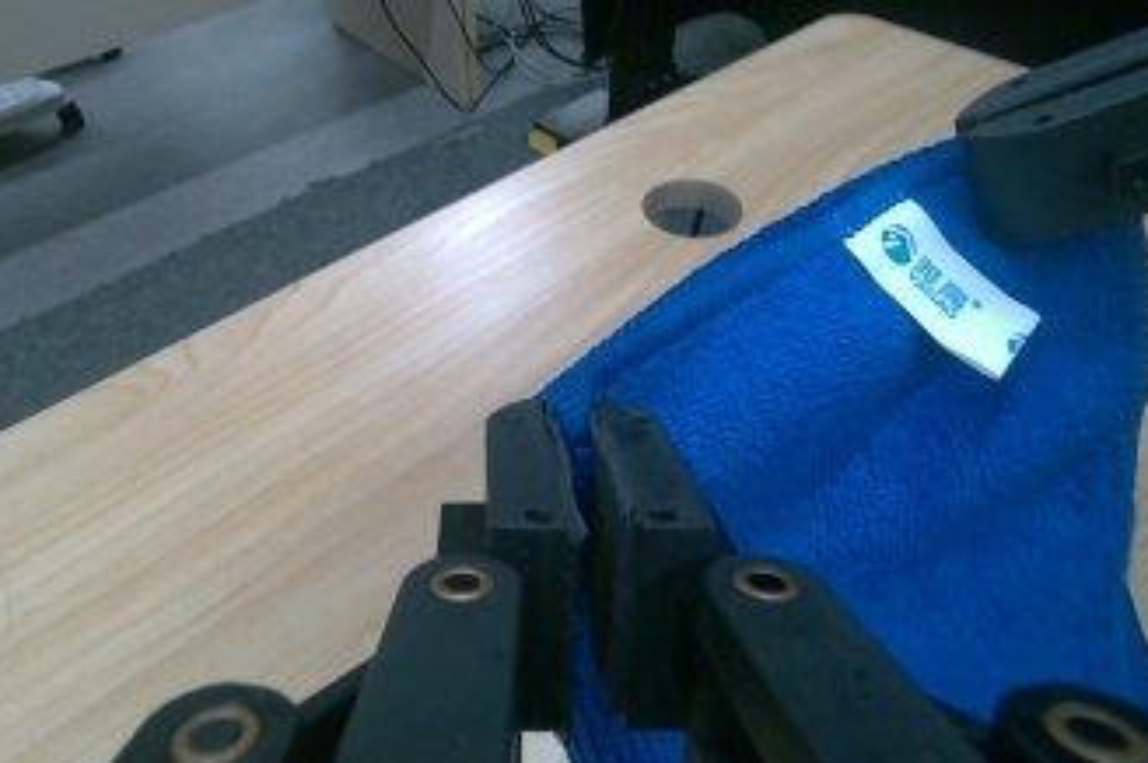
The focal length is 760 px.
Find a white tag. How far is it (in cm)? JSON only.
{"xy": [974, 320], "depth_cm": 12.6}
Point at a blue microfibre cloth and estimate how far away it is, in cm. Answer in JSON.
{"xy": [925, 481], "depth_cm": 13.2}
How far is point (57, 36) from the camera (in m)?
1.123
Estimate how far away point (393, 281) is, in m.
0.353
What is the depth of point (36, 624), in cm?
25.1
